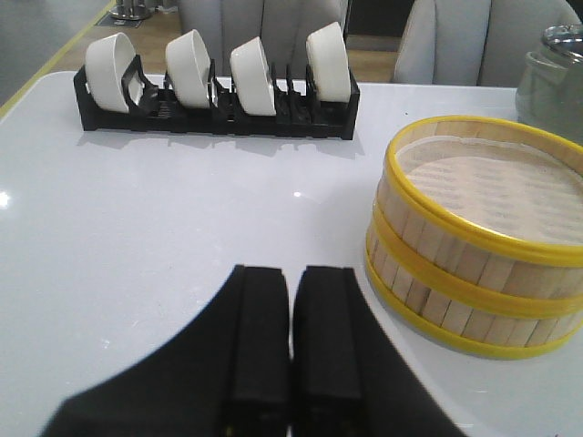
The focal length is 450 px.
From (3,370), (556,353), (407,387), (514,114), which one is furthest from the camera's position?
(514,114)

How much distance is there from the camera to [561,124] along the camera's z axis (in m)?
0.683

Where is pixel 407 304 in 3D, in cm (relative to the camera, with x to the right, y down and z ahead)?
(10.5, 9.7, 41.0)

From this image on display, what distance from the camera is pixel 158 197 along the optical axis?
21.45 inches

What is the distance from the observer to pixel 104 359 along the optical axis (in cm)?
36.6

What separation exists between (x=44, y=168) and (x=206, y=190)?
0.687 ft

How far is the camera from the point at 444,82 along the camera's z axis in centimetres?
104.5

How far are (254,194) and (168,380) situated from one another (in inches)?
19.54

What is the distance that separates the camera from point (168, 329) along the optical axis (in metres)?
0.394

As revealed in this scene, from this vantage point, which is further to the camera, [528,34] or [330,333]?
[528,34]

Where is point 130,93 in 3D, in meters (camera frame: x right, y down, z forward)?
(-0.238, -0.155, 0.662)

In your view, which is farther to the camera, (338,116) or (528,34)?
(528,34)

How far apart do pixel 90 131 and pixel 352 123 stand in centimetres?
38.8

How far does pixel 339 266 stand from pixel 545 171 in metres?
0.236

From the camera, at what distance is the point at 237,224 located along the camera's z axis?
1.686 feet

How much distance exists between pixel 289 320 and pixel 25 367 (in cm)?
35.4

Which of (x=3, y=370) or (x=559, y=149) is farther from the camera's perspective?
(x=559, y=149)

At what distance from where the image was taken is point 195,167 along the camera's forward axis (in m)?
0.602

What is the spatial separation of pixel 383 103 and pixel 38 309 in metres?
0.633

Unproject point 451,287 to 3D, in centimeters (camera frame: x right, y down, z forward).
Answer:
(13.0, 7.3, 36.7)

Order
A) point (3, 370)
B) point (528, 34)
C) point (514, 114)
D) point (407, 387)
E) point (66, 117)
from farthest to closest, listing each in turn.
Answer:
point (528, 34) > point (514, 114) > point (66, 117) > point (3, 370) > point (407, 387)

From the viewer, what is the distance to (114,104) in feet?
2.096

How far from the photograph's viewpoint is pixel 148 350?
0.375 metres
